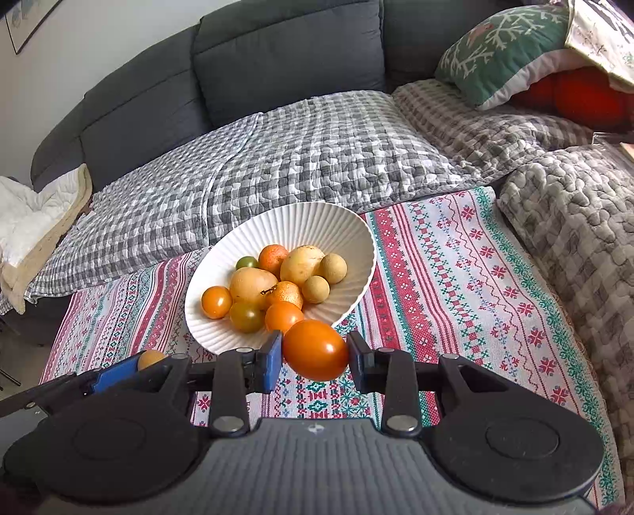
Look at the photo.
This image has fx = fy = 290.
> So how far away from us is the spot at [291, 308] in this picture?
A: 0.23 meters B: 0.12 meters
A: 0.23 meters
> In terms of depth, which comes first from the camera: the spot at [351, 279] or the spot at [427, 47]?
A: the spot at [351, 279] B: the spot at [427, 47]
A: the spot at [351, 279]
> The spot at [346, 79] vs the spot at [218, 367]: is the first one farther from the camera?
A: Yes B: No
A: Yes
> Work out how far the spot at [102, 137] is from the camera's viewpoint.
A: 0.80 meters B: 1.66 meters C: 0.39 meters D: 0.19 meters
A: 0.80 meters
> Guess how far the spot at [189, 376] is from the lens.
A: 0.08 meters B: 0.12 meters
A: 0.08 meters
